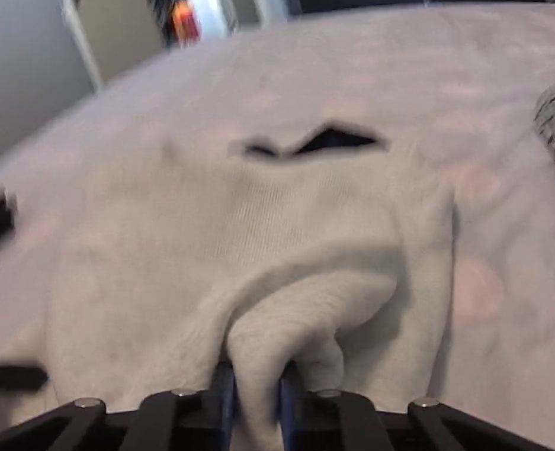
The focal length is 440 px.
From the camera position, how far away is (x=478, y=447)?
71 millimetres

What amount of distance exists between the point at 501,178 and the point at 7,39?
2.002 m

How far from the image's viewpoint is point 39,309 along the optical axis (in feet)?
1.193

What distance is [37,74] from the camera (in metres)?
1.748

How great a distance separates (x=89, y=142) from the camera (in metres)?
0.772

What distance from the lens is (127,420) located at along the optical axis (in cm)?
7.9

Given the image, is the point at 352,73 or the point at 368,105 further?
the point at 352,73

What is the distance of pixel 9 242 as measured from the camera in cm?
50.5

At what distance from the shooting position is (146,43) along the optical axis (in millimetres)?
2390

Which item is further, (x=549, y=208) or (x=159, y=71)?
(x=159, y=71)

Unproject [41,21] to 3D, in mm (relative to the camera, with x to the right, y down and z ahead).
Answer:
(-1078, -986, 1710)

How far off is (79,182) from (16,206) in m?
0.122

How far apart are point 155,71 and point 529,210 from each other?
43.90 inches

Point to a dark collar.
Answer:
[313, 142]

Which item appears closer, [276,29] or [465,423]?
[465,423]

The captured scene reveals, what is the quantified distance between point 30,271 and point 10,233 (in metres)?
0.143

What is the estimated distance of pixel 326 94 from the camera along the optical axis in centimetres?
64.2

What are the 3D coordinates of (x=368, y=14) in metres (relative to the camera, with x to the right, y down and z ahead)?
(0.271, -0.632, 1.205)
